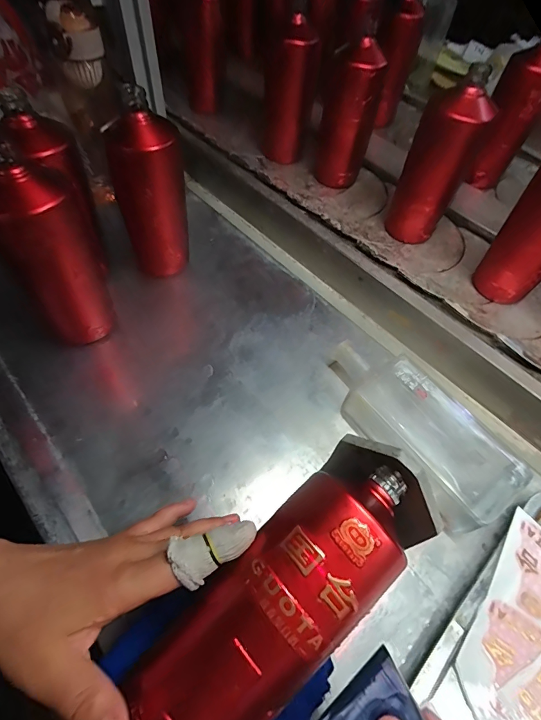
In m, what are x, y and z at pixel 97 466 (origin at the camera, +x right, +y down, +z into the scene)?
(-0.173, 0.107, 0.372)

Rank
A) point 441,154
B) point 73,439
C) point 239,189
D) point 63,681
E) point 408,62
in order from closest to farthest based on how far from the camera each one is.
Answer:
point 63,681, point 73,439, point 441,154, point 239,189, point 408,62

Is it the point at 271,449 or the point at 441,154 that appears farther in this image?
the point at 441,154

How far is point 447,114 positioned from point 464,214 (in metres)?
0.28

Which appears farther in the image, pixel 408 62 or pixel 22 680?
pixel 408 62

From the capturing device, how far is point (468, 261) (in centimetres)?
57.6

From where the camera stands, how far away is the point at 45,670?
19.3 cm

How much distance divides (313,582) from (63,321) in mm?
402

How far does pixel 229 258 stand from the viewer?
574 millimetres

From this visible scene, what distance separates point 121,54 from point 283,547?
0.76 m

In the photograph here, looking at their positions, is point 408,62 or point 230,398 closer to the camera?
point 230,398

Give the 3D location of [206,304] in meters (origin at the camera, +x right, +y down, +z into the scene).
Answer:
(-0.089, -0.077, 0.516)

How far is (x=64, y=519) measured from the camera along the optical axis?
0.34 meters

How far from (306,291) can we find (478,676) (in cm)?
45.2

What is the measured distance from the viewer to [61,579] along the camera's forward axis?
22.2cm

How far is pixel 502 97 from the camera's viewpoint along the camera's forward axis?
59.8cm

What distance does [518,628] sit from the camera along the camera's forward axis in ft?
1.04

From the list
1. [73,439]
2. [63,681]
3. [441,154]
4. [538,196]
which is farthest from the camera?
[441,154]

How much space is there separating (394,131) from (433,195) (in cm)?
40.8

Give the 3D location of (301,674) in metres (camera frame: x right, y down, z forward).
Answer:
(0.018, 0.183, 0.216)

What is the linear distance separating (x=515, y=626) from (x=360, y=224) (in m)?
0.54

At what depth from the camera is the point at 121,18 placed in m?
0.58

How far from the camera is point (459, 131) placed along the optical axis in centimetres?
46.3
